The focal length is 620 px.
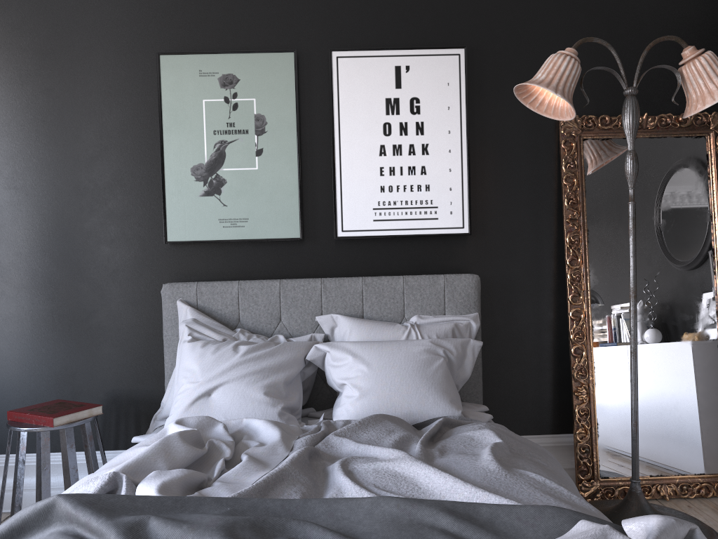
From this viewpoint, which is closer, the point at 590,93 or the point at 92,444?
the point at 92,444

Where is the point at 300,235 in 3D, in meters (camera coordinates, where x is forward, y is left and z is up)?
(3.56, 0.33, 0.27)

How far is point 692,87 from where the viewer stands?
9.68ft

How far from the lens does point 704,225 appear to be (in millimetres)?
3584

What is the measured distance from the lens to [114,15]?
11.6 feet

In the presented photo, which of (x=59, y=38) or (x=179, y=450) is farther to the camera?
(x=59, y=38)

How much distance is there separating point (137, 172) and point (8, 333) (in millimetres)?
1192

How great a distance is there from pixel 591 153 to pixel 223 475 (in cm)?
274

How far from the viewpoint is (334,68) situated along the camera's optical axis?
3531 mm

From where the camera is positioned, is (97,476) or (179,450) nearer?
(97,476)

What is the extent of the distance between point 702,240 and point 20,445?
147 inches

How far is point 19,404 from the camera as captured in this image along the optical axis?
3607 millimetres

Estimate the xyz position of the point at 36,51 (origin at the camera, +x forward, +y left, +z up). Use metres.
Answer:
(3.54, 1.84, 1.31)

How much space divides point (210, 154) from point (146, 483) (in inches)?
84.2

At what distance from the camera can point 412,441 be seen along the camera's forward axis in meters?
2.44

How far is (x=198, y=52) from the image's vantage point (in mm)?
3504

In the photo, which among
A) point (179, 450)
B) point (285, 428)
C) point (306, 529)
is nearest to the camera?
point (306, 529)

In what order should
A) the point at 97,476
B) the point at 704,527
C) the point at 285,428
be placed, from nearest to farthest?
the point at 97,476, the point at 285,428, the point at 704,527

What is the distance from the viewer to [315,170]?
360 centimetres

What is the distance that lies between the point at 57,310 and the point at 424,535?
2.84 meters

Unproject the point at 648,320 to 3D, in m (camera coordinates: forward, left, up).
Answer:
(3.55, -1.65, -0.22)

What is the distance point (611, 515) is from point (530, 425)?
29.5 inches

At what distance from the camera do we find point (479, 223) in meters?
3.63
